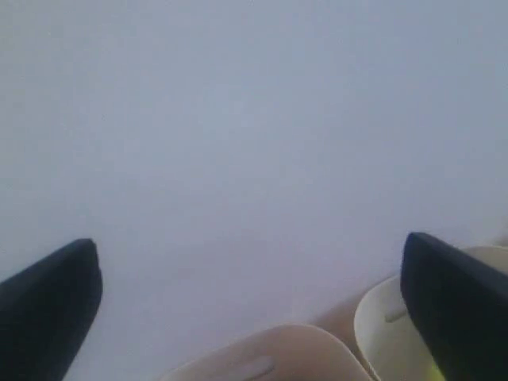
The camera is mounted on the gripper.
Query: how far to strafe and how far to raise or lower to aim at the circle bin located at x=282, y=352
Result: Right 2.5 centimeters; down 19.3 centimeters
Query: how far do I still have to push forward to be even with the circle bin located at x=282, y=352
Result: 16.3 centimeters
